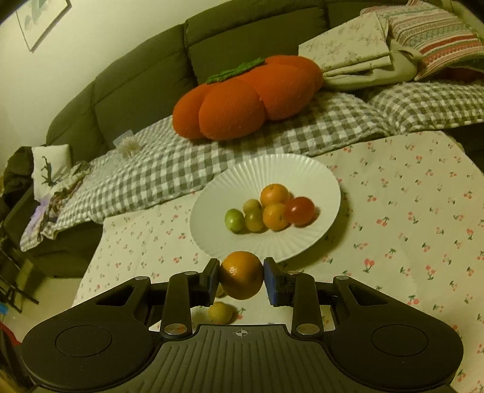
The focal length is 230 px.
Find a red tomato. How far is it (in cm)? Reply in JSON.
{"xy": [299, 209], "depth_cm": 25.4}
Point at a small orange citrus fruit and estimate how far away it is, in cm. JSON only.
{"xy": [273, 194], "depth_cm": 30.1}
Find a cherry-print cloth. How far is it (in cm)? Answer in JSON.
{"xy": [407, 229], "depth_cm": 21.7}
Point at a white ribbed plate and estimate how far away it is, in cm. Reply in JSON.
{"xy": [305, 176], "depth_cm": 31.7}
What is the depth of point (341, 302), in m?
0.072
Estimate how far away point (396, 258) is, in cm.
20.2
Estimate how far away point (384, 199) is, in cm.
26.3
